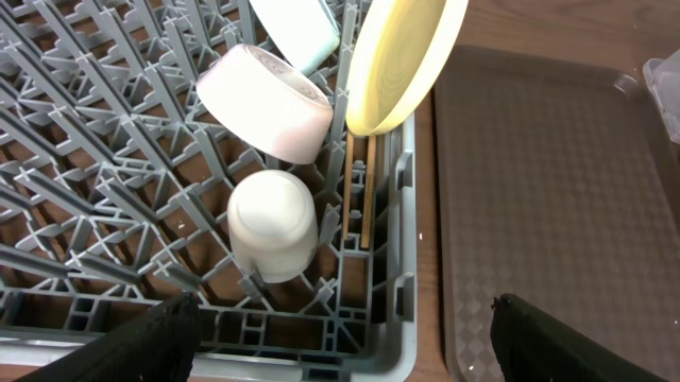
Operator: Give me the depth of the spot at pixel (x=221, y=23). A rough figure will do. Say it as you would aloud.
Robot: Sixteen inches
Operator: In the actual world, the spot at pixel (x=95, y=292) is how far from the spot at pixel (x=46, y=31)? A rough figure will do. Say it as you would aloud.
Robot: Twelve inches
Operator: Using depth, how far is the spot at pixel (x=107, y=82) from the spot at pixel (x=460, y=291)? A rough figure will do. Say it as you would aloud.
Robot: Fifteen inches
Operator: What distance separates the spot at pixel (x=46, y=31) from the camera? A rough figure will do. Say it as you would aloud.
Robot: Fifteen inches
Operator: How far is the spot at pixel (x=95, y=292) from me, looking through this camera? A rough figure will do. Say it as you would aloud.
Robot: Eleven inches
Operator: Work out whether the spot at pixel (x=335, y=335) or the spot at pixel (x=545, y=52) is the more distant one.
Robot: The spot at pixel (x=545, y=52)
